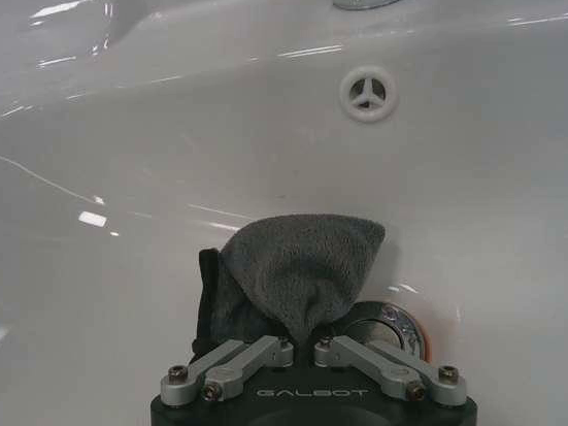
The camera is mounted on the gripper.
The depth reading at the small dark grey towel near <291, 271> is 0.174 metres.
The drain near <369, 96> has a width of 0.027 metres.
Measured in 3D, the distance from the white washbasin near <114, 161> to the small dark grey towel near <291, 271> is 0.156 metres.
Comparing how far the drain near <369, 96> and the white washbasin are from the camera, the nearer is the drain.
